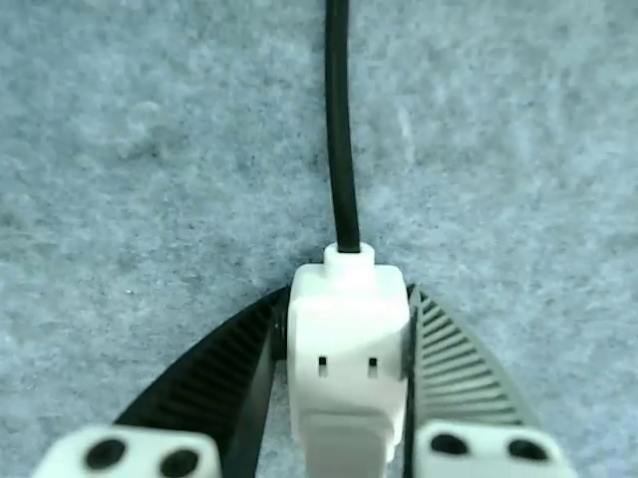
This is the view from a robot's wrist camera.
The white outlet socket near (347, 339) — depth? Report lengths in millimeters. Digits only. 109
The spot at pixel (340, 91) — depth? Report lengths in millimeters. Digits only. 101
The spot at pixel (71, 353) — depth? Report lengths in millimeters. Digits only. 149
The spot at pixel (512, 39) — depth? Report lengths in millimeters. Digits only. 102
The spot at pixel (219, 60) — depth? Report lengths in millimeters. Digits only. 106
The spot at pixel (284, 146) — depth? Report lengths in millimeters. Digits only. 113
